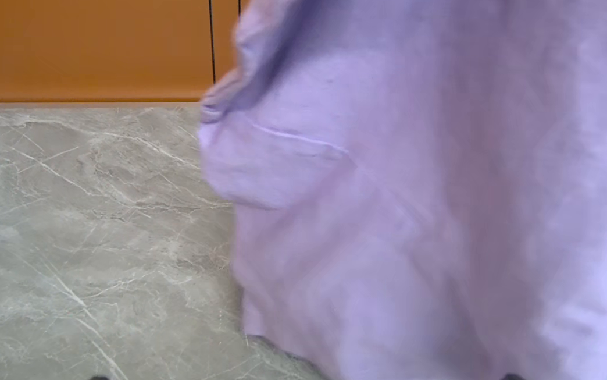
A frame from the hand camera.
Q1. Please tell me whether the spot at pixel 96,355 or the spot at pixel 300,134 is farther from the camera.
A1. spot at pixel 96,355

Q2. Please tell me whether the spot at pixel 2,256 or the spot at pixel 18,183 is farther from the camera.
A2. spot at pixel 18,183

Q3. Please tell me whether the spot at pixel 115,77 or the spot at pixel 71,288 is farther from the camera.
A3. spot at pixel 115,77

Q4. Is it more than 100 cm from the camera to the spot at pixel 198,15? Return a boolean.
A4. false

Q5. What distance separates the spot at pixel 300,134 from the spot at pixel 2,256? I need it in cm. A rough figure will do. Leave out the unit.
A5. 32

